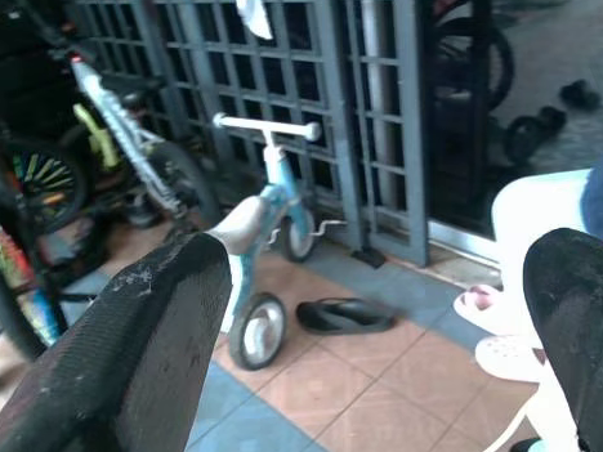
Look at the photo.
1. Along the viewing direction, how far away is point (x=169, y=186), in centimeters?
152.3 cm
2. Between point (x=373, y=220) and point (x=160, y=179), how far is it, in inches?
24.4 in
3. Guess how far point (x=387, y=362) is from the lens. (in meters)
1.155 m
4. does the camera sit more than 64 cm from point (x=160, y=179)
Yes
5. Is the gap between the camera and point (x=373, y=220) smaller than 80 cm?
No
